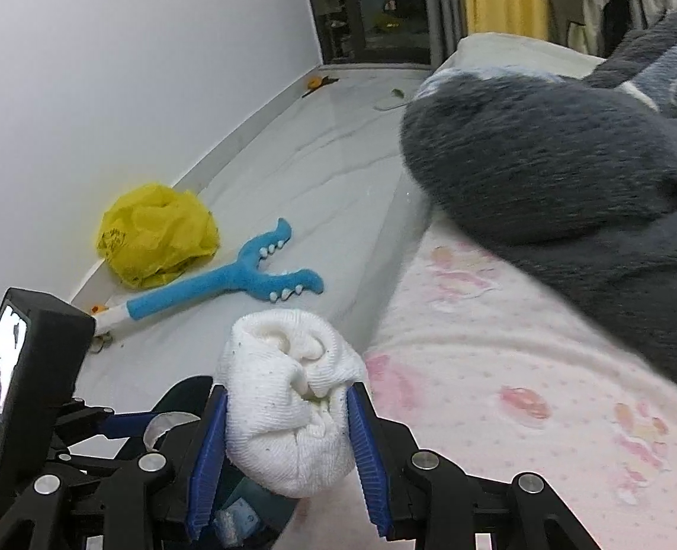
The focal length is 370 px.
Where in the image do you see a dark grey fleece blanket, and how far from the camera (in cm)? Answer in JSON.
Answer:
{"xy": [586, 183], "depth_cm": 16.8}

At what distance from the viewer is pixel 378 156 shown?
4.063 ft

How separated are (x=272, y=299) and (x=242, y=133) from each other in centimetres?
93.1

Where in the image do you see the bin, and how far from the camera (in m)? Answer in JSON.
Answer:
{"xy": [189, 396], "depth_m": 0.388}

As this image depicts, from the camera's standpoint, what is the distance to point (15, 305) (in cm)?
12.2

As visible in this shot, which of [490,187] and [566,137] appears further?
[490,187]

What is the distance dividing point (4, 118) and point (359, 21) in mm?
1978

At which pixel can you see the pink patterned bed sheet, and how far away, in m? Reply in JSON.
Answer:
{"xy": [497, 391], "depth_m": 0.170}

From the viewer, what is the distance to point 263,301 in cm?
83.5

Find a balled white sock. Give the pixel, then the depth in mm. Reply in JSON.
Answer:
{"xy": [289, 408], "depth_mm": 100}

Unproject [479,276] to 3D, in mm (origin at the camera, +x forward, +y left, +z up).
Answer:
(227, -93, 0)

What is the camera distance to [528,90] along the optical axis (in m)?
0.182

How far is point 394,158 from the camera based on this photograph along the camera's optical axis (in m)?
1.211

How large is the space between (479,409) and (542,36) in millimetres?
1892

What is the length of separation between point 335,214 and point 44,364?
95.9 centimetres

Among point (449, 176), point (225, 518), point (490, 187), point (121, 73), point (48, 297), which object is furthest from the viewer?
point (121, 73)

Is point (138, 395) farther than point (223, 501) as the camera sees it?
Yes

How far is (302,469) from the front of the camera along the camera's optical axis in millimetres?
98

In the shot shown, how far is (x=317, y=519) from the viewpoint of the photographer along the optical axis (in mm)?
151

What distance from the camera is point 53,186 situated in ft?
2.318

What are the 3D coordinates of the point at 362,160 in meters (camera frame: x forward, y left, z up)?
(1.232, -0.089, 0.398)
